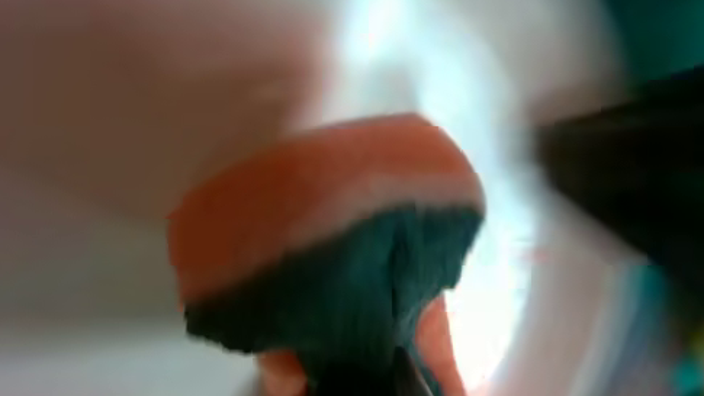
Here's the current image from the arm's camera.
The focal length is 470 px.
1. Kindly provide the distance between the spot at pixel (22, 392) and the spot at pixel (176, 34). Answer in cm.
About 7.8 cm, straight-line.
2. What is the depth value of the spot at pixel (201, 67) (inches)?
3.3 in from the camera.
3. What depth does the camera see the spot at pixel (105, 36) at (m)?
Around 0.079 m.
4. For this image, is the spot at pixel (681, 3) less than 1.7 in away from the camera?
Nope
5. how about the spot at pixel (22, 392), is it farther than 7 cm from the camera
Yep
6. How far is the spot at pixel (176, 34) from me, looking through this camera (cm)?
Close to 8.2 cm.
